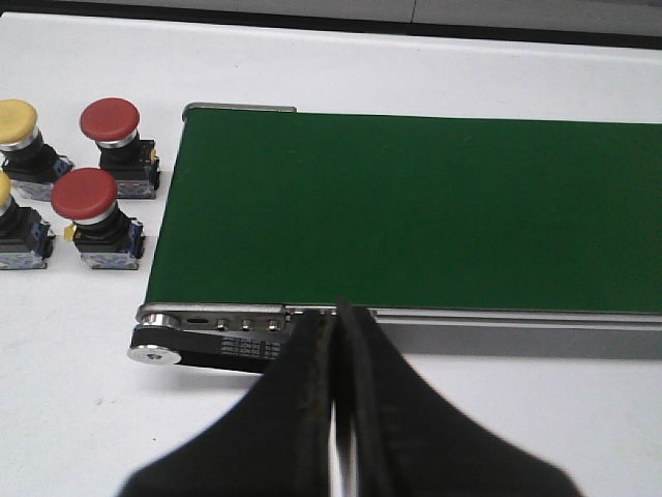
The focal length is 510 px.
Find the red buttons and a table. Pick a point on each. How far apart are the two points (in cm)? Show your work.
Red buttons: at (86, 193), depth: about 30.8 cm
Table: at (84, 415), depth: about 31.0 cm
Offset in the image plane: about 13.5 cm
Depth offset = 31.0 - 30.8 = 0.2 cm
Straight-line distance = sqrt(offset in the image plane^2 + depth offset^2) = sqrt(13.5^2 + 0.2^2) = 13.5 cm
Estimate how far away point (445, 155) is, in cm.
34.7
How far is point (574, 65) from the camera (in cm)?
51.2
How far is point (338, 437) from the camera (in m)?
0.11
